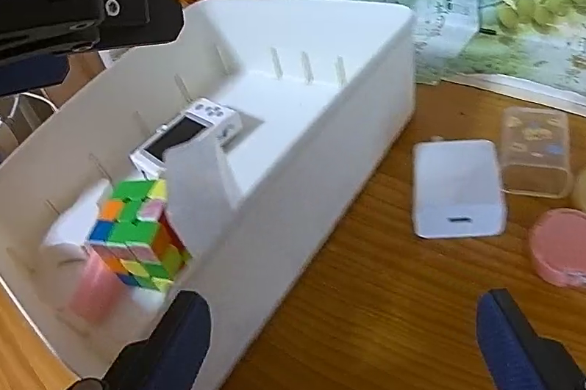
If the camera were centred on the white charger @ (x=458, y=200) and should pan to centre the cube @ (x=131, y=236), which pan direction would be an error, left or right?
right
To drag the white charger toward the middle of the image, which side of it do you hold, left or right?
left
